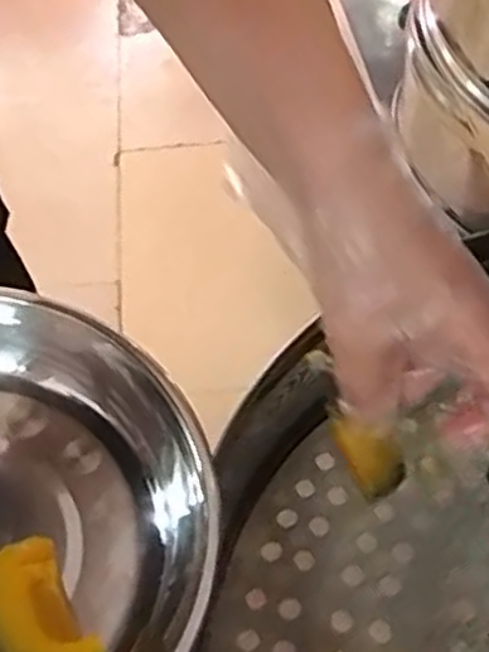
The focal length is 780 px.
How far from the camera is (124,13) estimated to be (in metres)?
1.930

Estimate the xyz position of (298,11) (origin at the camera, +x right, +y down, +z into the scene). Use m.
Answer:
(0.022, -0.126, 0.317)

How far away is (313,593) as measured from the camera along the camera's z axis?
0.444 m

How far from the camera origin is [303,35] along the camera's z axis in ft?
1.034

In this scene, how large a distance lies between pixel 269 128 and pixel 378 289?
0.081m

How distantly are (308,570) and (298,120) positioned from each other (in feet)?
0.867

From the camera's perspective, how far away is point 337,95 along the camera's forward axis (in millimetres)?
311

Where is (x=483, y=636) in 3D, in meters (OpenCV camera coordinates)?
(0.130, 0.169, 0.420)

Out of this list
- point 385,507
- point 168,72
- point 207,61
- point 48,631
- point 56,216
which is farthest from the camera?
point 168,72

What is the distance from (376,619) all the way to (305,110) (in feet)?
0.920

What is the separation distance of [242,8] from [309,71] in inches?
1.49

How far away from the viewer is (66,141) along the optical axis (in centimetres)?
151.7

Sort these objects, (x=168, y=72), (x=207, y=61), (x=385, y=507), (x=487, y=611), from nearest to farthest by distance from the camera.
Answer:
(x=207, y=61), (x=487, y=611), (x=385, y=507), (x=168, y=72)

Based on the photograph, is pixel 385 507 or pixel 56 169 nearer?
pixel 385 507

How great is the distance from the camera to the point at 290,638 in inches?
16.78

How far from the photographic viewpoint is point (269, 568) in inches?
17.88

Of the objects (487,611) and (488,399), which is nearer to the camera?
(488,399)

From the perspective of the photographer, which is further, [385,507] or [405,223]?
[385,507]

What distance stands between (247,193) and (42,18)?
0.838 meters

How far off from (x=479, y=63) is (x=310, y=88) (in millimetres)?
191

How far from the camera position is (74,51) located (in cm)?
193.2

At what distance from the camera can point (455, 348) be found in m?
0.319

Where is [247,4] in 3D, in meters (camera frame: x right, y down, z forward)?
(0.002, -0.129, 0.318)
